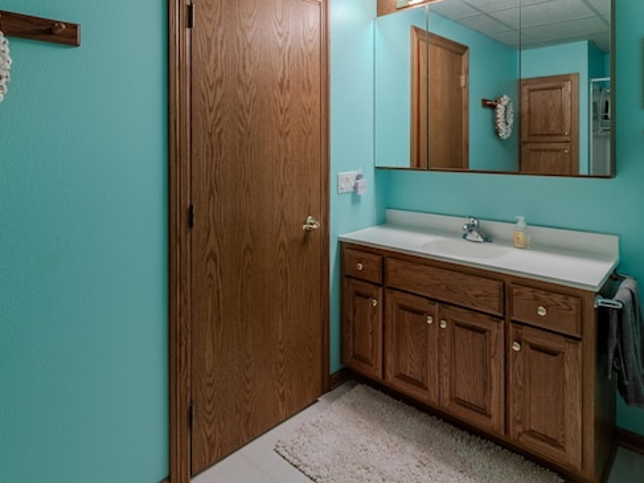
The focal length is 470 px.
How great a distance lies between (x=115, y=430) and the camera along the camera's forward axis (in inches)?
67.9

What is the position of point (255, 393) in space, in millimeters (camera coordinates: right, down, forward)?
(-303, 703, 2195)

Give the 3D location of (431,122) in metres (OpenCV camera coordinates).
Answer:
(0.61, -0.66, 2.51)

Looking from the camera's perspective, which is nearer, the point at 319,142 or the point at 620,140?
the point at 620,140

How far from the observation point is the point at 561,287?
1.74 m

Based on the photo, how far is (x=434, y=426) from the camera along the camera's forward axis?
7.38 ft

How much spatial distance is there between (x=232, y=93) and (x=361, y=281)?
1.15 m

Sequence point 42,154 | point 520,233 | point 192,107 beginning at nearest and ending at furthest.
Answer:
point 42,154
point 192,107
point 520,233

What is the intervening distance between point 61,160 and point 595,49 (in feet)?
6.88

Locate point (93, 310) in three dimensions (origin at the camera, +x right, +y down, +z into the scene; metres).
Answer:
(-0.77, 0.23, 1.63)

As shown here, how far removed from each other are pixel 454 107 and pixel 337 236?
922 mm

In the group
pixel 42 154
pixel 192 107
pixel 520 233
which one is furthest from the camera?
pixel 520 233

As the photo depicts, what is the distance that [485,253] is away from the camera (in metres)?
2.23

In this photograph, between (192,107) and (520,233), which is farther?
(520,233)

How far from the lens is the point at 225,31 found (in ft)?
6.21

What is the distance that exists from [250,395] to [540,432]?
4.10ft

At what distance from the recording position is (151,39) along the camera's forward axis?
169cm

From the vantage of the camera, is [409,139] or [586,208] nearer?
[586,208]

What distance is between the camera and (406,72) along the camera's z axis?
2.55 m

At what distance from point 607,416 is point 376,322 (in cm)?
110

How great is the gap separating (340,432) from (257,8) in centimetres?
196

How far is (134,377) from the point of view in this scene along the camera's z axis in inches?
69.4

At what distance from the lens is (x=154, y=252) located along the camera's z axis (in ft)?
5.84
